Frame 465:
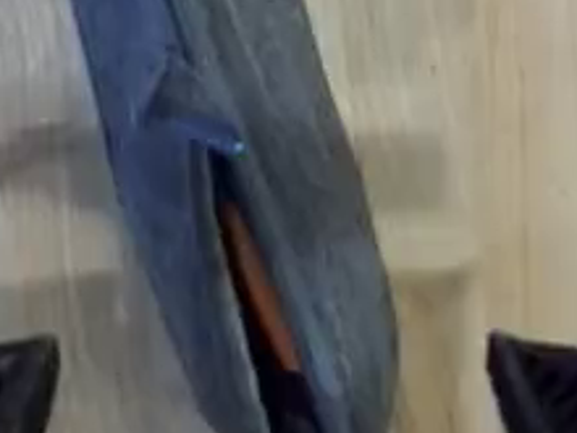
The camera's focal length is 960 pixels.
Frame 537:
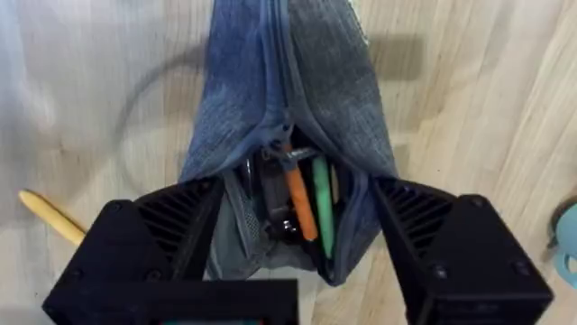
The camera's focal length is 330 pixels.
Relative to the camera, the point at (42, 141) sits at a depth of 24cm.
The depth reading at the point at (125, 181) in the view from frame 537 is 26cm.
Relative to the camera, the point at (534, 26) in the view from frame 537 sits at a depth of 24cm.
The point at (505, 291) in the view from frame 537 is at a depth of 10cm.
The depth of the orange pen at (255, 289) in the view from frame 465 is 29cm.
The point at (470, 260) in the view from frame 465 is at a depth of 39cm.
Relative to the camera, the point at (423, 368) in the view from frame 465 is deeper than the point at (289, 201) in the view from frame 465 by 11cm.
